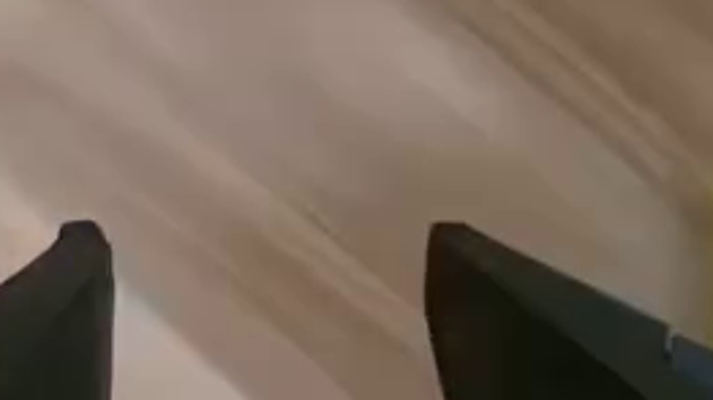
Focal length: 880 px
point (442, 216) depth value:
22.3 cm
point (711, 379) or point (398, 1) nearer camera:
Point (711, 379)
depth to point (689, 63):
21.9 cm
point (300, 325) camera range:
22.6 cm
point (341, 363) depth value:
22.6 cm
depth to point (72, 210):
22.7 cm
